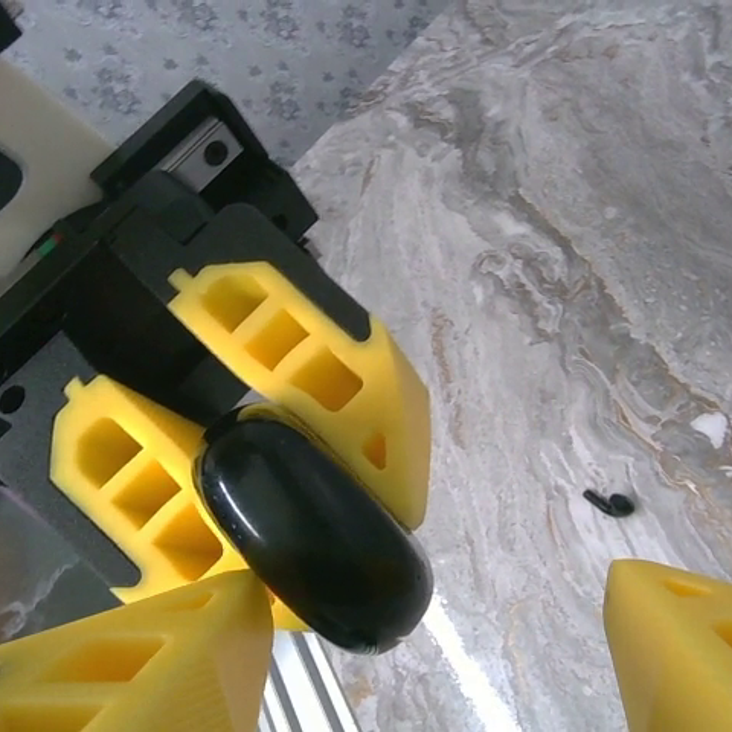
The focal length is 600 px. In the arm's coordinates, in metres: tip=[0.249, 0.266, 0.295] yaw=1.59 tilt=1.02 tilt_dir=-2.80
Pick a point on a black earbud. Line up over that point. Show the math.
Black earbud: at (618, 507)
Where the gripper would land: (438, 592)
Gap right in the image ≈ -0.018 m (measured in the arm's xy plane; from this camera angle, the point appears right of the landing spot)
Gap up in the image ≈ 0.081 m
Image right, in the arm's axes = (cos(yaw), sin(yaw)) = (cos(1.59), sin(1.59)) = (-0.019, 1.000)
Image up, in the arm's axes = (-sin(yaw), cos(yaw)) = (-1.000, -0.019)
Move = gap right · image right + gap up · image up = -0.018 · (-0.019, 1.000) + 0.081 · (-1.000, -0.019) = (-0.081, -0.020) m
Target = tip + move = (0.249, 0.266) + (-0.081, -0.020) = (0.168, 0.246) m
Length of the move = √((-0.081)² + (-0.020)²) = 0.083 m
Lined up before the move (within 0.02 m)? 0.083 ≥ 0.02, so no
